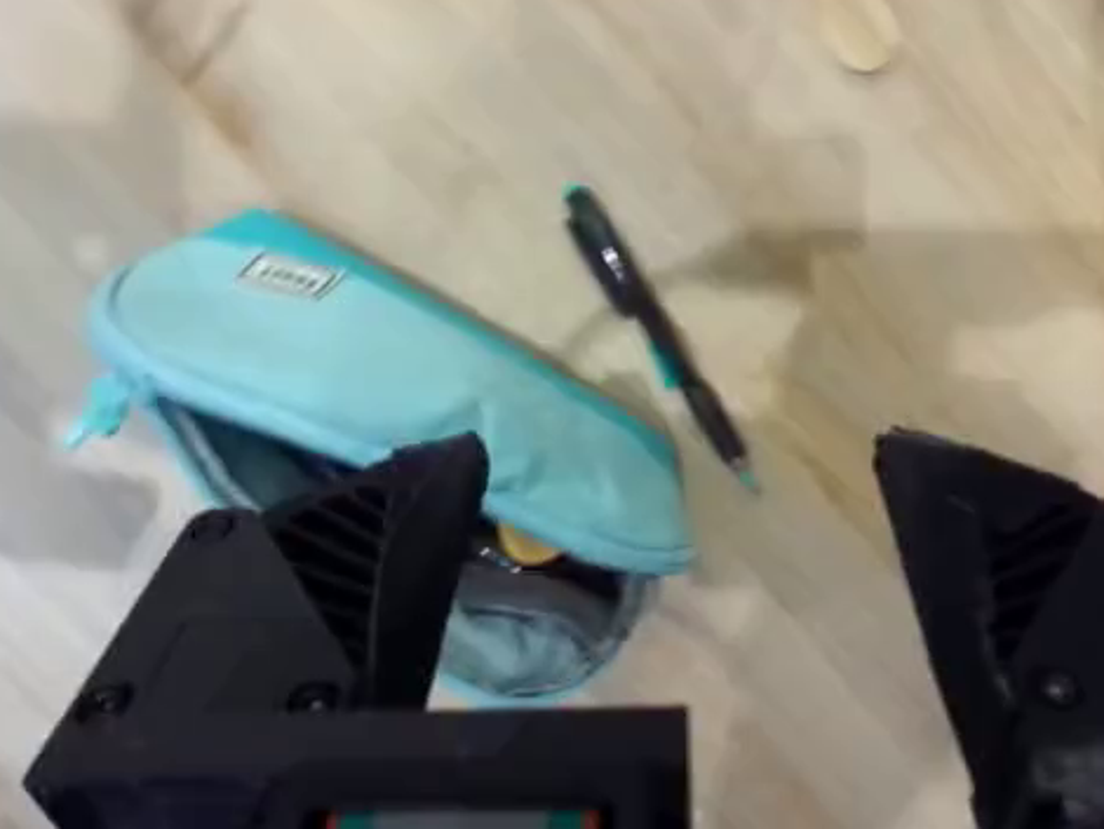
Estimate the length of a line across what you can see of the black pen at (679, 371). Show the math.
Actual size ≈ 14.1 cm
Endpoints: (568, 193), (750, 484)
Size in pixels = sqrt((750 - 568)^2 + (484 - 193)^2) = 343 px
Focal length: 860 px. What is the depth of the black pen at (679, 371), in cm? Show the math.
Distance = focal length * actual size / size in pixels = 860 * 14.1 / 343 = 35.4 cm
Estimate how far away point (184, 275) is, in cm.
31.2
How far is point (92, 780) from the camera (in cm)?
9.8
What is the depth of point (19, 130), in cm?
36.3
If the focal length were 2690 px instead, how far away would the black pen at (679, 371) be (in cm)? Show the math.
Distance = focal length * actual size / size in pixels = 2690 * 14.1 / 343 = 110.6 cm
